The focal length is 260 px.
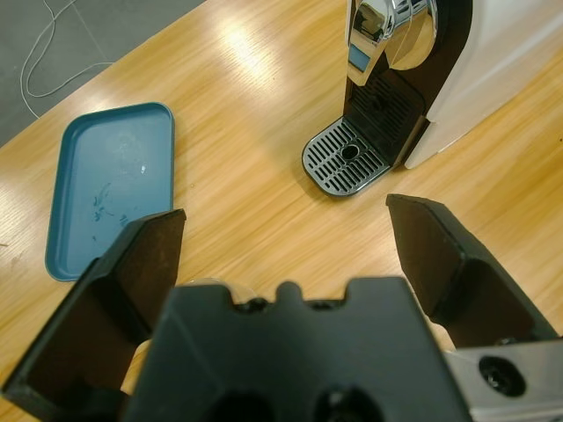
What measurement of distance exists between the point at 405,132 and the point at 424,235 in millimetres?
172

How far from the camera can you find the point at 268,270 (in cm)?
30.2

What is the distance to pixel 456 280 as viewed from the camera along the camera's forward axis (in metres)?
0.076

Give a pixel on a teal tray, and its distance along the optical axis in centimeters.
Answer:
[109,193], 35.2 centimeters

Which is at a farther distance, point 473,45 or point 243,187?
point 243,187

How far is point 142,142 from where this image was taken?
363mm

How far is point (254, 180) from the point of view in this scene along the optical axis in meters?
0.331

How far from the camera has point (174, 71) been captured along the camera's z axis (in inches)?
15.28

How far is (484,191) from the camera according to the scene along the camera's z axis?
29.1 cm

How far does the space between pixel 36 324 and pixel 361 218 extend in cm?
42.5

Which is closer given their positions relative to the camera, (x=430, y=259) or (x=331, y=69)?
(x=430, y=259)

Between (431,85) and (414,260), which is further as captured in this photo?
(431,85)

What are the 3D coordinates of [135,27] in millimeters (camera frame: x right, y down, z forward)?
(-872, -1148, 1469)

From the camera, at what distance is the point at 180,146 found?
35.7 centimetres

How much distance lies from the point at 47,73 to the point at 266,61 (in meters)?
1.910

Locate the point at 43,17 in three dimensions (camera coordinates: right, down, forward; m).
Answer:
(-1.645, -1.424, 1.648)

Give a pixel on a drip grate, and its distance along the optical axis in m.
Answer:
(347, 162), 0.293 m

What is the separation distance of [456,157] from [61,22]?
2.437 metres

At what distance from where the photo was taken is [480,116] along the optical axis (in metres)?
0.284
